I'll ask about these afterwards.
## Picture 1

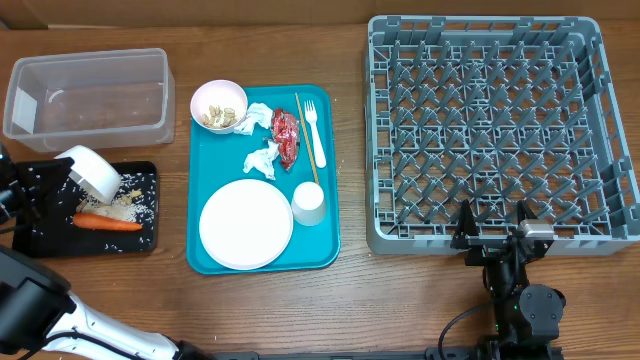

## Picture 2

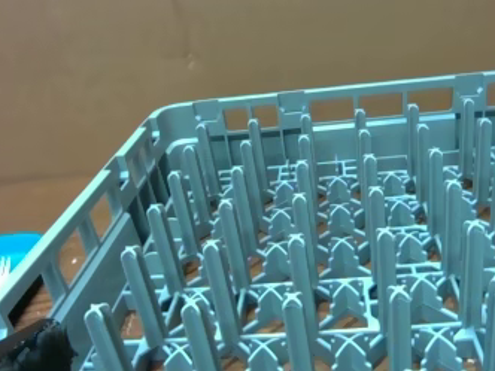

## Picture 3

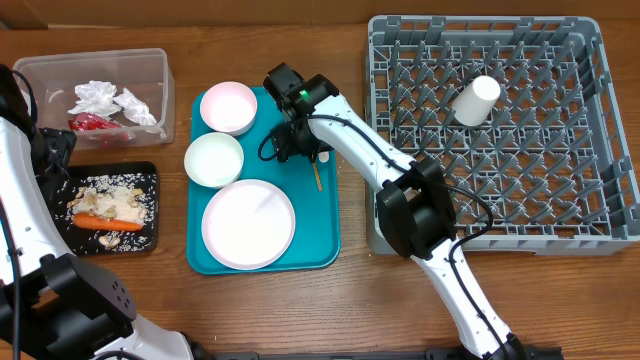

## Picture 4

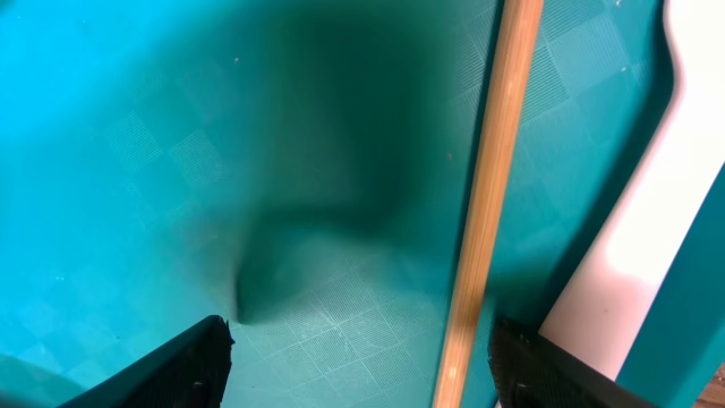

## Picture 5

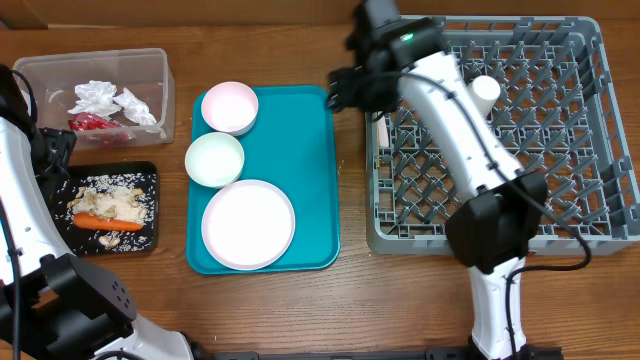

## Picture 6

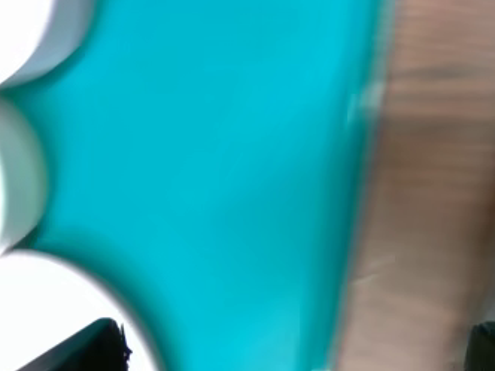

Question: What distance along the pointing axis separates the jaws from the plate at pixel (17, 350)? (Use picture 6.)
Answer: 18.3cm more.

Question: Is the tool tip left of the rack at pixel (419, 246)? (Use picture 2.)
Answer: yes

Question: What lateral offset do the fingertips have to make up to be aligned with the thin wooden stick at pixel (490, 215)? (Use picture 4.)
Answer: I'd say 3.0cm right.

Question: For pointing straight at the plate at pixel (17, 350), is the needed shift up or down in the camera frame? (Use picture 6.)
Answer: Down in the wrist-cam view.

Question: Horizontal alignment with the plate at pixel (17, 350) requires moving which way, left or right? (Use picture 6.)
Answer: Easy: left.

